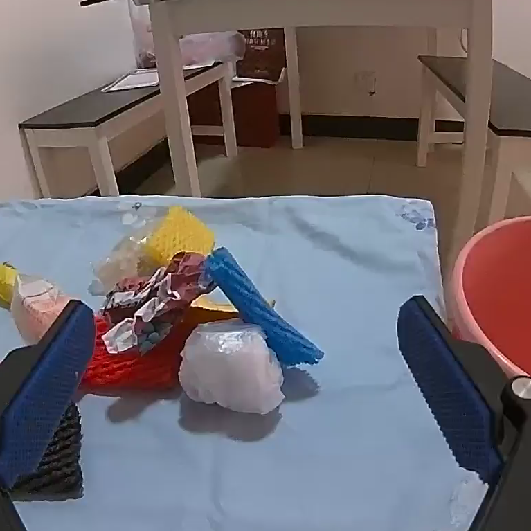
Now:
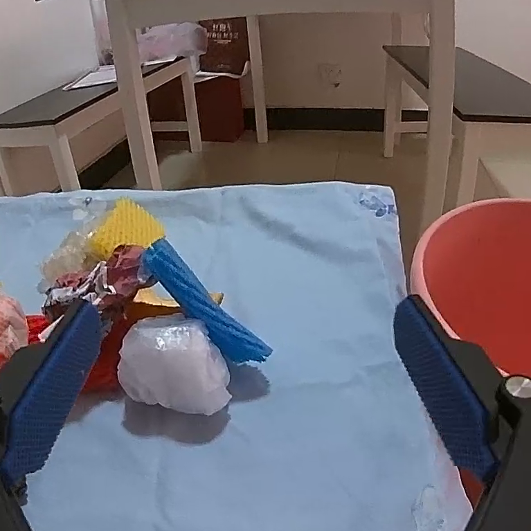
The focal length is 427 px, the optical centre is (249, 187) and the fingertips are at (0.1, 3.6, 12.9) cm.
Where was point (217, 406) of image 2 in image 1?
[271, 406]
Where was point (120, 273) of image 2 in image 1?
[183, 280]
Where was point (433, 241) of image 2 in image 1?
[470, 257]
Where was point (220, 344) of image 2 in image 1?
[276, 348]
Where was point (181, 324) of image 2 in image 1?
[241, 328]
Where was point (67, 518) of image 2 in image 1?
[123, 509]
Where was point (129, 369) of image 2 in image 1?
[191, 370]
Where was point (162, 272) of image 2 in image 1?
[225, 280]
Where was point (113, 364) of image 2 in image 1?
[172, 365]
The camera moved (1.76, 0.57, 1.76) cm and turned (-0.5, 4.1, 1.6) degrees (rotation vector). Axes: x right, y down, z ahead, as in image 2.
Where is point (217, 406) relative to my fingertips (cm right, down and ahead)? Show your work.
In image 1: (271, 406)
Lens distortion: too large to triangulate
Estimated depth ≈ 20.6 cm
Right of the camera ≈ -1.7 cm
Down from the camera ≈ 11.7 cm
Offset = (right, down, depth) - fingertips = (-1.7, 11.7, 20.6) - (0.1, 3.6, 12.9) = (-1.8, 8.1, 7.7) cm
Would the fingertips close on that exact spot? no
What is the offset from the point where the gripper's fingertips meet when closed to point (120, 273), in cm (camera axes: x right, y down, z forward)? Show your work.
In image 1: (183, 280)
Lens distortion: too large to triangulate
Estimated depth ≈ 23.7 cm
Right of the camera ≈ -7.5 cm
Down from the camera ≈ 5.0 cm
Offset = (right, down, depth) - fingertips = (-7.5, 5.0, 23.7) - (0.1, 3.6, 12.9) = (-7.6, 1.4, 10.8) cm
Would the fingertips close on that exact spot? no
